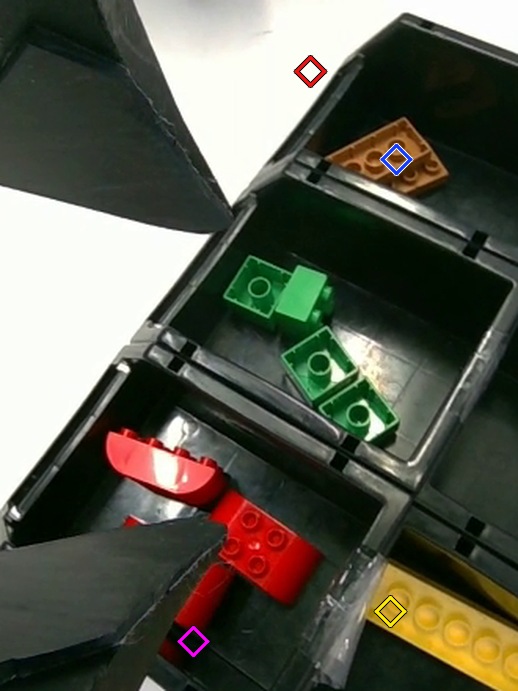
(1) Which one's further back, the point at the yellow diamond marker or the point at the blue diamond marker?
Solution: point at the blue diamond marker
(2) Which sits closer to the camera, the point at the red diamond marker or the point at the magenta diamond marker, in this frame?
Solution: point at the magenta diamond marker
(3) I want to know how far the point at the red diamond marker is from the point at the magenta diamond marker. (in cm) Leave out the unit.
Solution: 38
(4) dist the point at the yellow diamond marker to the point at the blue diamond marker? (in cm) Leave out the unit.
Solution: 27
